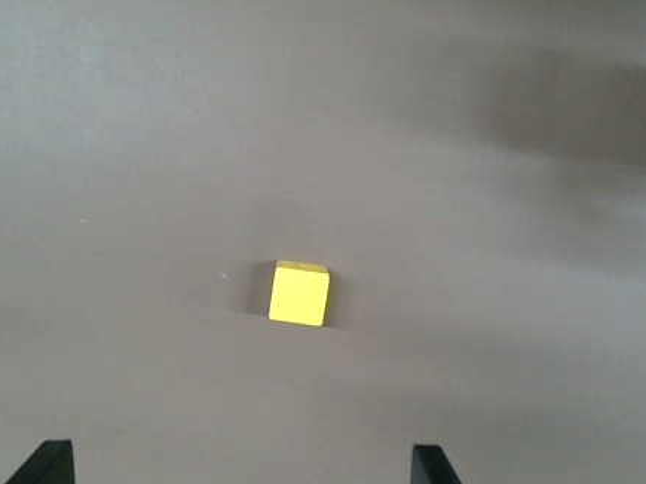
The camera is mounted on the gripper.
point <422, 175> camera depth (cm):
56.3
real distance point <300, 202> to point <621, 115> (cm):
31.7
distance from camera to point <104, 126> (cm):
54.3
